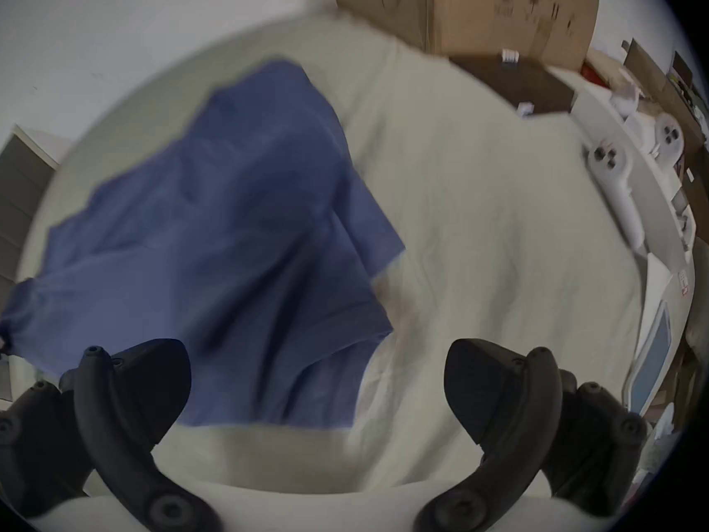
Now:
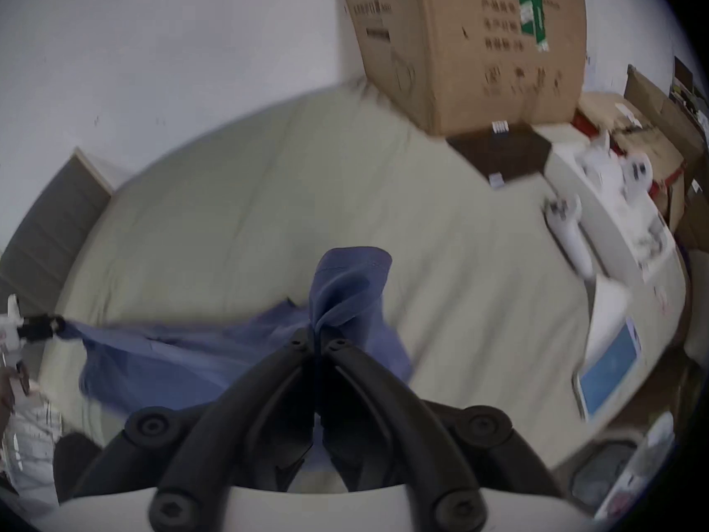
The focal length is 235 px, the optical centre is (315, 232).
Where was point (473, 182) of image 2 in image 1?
[497, 109]
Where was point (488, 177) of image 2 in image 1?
[517, 105]
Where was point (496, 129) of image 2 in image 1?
[505, 58]
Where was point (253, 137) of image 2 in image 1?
[193, 72]
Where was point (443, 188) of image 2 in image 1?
[460, 111]
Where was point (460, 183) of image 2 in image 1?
[482, 108]
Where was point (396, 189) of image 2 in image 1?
[390, 109]
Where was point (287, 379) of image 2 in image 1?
on the gripper
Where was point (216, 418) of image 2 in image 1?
on the gripper
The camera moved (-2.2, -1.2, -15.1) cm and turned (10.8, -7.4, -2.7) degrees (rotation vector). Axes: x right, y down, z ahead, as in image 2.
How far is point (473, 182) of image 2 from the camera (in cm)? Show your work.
Match in image 1: (497, 109)
Lens distortion: too large to triangulate
Depth by eye ≈ 34.4 cm
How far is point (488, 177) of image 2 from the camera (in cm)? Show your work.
Match in image 1: (517, 105)
Lens distortion: too large to triangulate
Depth by eye ≈ 33.9 cm
